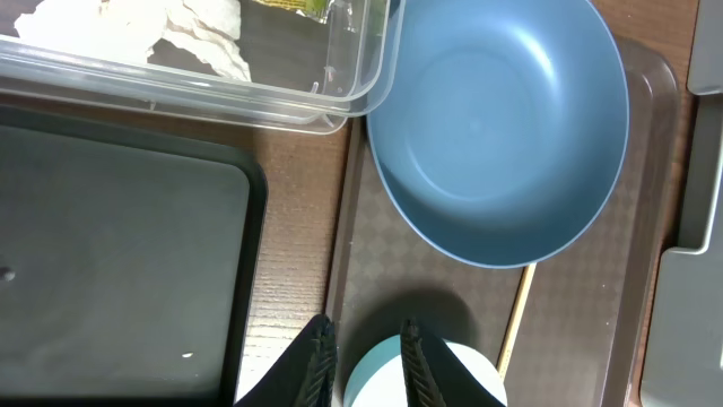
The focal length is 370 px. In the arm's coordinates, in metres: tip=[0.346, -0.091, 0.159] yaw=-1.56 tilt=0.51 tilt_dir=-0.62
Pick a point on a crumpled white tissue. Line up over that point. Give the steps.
Crumpled white tissue: at (193, 33)
Going straight down, the gripper lands at: (287, 239)
Offset right in the picture ≈ -0.054 m
Offset up in the picture ≈ 0.121 m
Picture right, in the arm's axes = (cos(yaw), sin(yaw)) = (cos(-1.56), sin(-1.56)) = (0.011, -1.000)
Picture up, in the arm's axes = (-sin(yaw), cos(yaw)) = (1.000, 0.011)
Move = offset right × picture right + offset up × picture up = -0.054 × (0.011, -1.000) + 0.121 × (1.000, 0.011) = (0.120, 0.055) m
New position = tip + move = (0.346, -0.091) + (0.120, 0.055) = (0.466, -0.036) m
Length of the move = √(0.120² + 0.055²) = 0.132 m
Lined up to begin with (within 0.02 m)? 0.132 ≥ 0.02, so no
